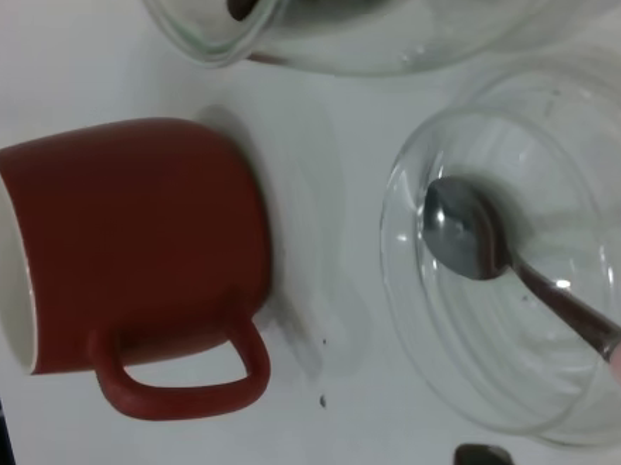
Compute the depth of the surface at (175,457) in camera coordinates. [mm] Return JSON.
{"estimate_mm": 468}
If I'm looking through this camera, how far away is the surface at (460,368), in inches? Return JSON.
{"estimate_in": 9.5}
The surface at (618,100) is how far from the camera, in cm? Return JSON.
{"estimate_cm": 18.3}
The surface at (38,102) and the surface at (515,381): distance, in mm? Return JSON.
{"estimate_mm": 435}
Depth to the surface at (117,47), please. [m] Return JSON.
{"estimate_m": 0.431}
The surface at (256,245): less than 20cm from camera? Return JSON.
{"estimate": false}
